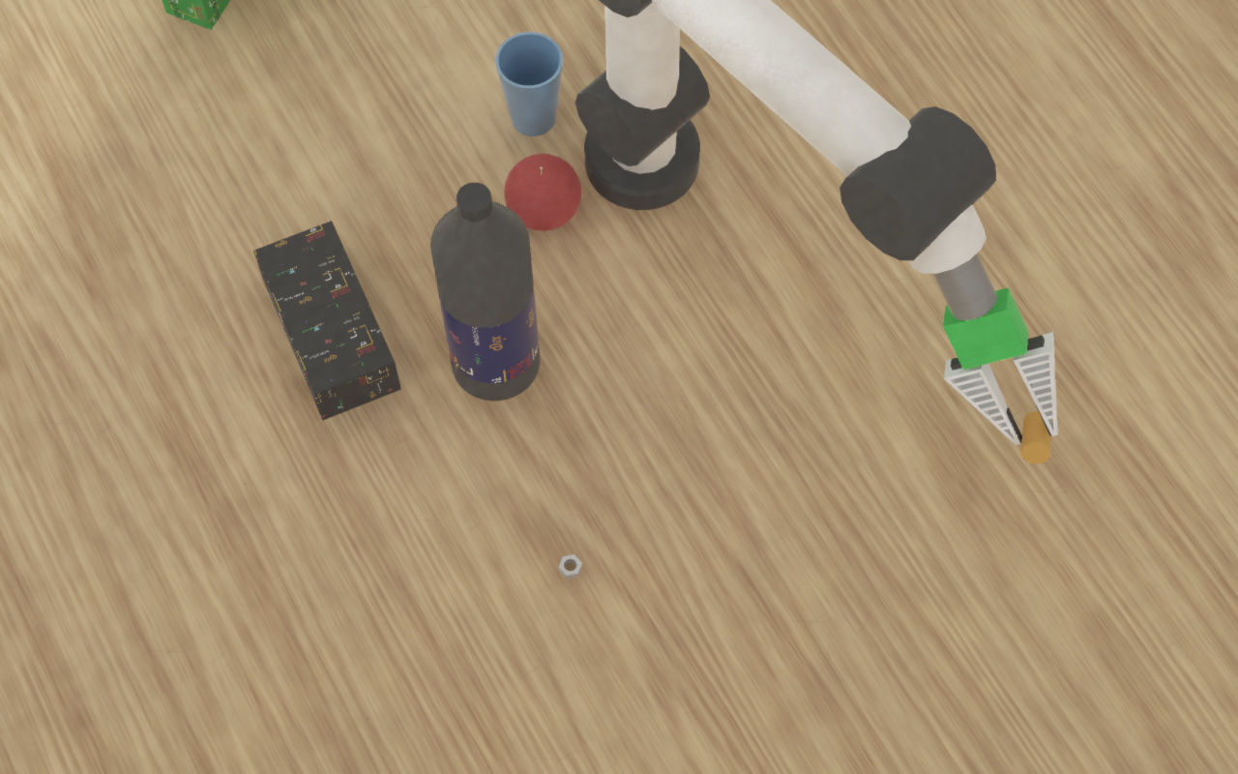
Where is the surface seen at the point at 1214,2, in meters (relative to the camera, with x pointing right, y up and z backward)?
(0.640, 0.413, -2.230)

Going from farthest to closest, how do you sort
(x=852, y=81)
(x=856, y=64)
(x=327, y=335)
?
1. (x=856, y=64)
2. (x=327, y=335)
3. (x=852, y=81)

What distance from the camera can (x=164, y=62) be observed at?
7.232ft

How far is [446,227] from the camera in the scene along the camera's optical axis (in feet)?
5.934

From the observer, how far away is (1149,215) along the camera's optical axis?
83.26 inches

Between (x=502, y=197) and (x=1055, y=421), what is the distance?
0.615 metres

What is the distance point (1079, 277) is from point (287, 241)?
0.791m

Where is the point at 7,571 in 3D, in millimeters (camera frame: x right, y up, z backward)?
(-576, -174, -1953)

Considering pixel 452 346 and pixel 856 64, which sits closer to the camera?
pixel 452 346

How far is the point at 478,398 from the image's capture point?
2029 mm

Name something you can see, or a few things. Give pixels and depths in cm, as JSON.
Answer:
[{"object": "bottle", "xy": [486, 295], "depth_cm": 183.4}, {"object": "cup", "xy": [530, 80], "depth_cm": 215.2}]

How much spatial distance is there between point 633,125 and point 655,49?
10.1cm

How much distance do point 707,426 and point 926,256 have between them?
13.38 inches

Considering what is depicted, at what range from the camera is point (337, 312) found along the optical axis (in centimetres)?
200.3

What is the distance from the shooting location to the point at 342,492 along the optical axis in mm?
1986

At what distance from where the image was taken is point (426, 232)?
211.1 cm

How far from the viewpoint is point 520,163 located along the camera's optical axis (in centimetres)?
207.2

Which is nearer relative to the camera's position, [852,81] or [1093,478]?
[852,81]
